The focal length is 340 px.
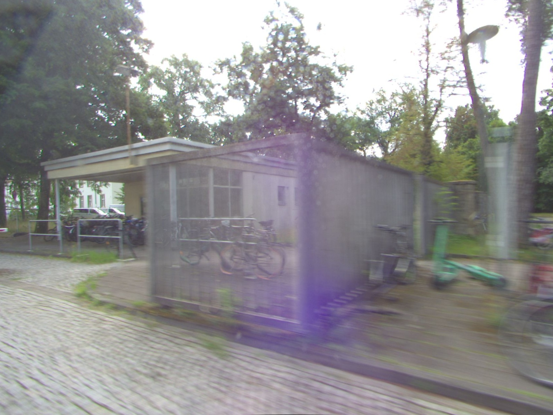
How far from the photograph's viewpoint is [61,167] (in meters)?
17.0

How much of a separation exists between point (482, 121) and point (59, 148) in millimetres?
23034

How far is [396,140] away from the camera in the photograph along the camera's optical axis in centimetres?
2453

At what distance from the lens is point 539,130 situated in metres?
8.51

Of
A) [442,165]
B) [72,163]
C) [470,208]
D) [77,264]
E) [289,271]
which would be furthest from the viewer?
[442,165]

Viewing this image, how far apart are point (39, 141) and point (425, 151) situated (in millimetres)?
25655

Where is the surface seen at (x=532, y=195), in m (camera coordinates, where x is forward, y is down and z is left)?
(8.38, -0.29, -6.50)

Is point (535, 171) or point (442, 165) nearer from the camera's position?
point (535, 171)

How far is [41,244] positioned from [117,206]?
41.5m

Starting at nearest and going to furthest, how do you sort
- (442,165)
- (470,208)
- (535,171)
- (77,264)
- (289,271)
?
(289,271), (535,171), (77,264), (470,208), (442,165)

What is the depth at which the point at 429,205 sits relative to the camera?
30.9 feet

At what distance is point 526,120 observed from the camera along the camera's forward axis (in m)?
8.55

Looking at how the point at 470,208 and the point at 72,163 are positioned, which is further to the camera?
the point at 72,163

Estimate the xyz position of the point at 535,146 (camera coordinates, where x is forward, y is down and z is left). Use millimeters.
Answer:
(8404, -1483, -6582)

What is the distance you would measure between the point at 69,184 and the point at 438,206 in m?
43.9

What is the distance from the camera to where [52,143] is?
20.7 m

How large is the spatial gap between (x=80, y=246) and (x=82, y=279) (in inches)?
275

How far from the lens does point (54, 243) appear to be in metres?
15.1

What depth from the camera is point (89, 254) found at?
1082 centimetres

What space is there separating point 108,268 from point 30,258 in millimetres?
5186

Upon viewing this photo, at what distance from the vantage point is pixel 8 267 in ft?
32.4

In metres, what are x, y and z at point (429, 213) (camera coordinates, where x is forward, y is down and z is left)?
(9.44, 0.18, -4.33)

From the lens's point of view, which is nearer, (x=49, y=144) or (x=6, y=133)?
(x=6, y=133)
